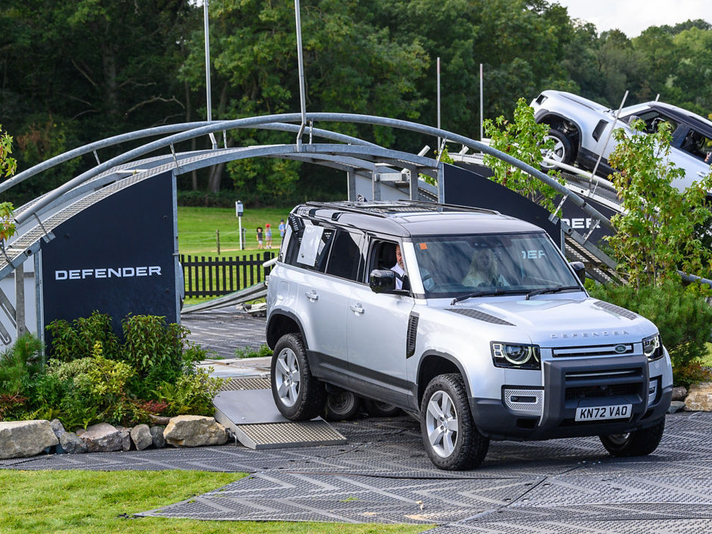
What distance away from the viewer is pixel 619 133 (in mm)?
26112

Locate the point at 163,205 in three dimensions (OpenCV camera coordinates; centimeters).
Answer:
(-193, -62, 2159)

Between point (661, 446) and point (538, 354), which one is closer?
point (538, 354)

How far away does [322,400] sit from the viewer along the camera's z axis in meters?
20.8

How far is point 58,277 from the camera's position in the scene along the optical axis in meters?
20.5

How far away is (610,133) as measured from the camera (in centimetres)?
4200

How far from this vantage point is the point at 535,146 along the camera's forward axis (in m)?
32.5

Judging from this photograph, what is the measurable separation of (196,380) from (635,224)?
6734 millimetres

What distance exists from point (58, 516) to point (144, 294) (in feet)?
23.4

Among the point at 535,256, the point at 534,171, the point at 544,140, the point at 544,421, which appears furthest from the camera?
the point at 544,140

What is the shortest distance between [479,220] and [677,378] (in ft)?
16.5

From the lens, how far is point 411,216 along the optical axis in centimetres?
1948

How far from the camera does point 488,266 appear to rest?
1840 cm

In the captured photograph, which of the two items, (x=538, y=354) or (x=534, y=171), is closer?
(x=538, y=354)

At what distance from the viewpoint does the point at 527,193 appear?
29832 mm

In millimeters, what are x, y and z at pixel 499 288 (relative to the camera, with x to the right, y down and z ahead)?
(1212, 185, 18088)

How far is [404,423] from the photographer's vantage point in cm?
2120

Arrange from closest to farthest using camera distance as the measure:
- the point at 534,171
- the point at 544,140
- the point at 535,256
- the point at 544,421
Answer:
1. the point at 544,421
2. the point at 535,256
3. the point at 534,171
4. the point at 544,140

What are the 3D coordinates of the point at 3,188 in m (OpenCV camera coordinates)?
(-3.71, -0.83, 22.66)

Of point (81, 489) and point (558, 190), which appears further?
point (558, 190)

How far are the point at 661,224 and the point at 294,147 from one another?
4994 mm

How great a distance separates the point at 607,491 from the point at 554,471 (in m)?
1.56

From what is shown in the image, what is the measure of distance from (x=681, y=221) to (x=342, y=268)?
261 inches
